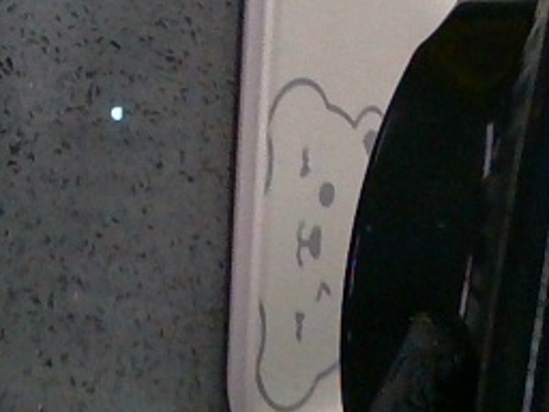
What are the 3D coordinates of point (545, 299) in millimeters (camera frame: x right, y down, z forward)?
(21, 7, 65)

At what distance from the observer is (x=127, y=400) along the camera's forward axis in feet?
0.78

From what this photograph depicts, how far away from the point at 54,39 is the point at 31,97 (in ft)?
0.05

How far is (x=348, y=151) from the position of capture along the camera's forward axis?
31.6cm

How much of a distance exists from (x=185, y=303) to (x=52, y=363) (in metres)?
0.05

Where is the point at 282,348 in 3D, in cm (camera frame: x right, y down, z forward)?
(0.3, 4.7, 28.9)

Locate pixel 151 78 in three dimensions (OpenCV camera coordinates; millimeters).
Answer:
(-33, -35, 237)

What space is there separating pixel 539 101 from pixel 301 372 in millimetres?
243

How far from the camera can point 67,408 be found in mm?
218

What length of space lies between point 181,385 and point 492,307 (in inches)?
7.72

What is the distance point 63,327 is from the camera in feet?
0.71

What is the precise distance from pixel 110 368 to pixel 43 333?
0.083 feet

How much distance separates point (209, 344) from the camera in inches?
10.40

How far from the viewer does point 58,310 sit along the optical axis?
8.43 inches

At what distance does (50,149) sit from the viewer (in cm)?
20.9

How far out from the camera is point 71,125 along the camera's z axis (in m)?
0.21

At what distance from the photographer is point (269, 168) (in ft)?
0.89
